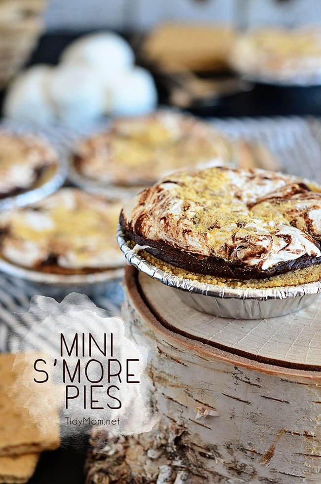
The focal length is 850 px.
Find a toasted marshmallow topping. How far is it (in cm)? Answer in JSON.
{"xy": [151, 149], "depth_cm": 43.6}
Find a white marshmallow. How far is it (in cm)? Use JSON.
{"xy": [101, 54], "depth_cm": 51.5}
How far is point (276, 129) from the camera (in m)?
0.481
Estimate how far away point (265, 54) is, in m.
0.550
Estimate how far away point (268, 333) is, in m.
0.279
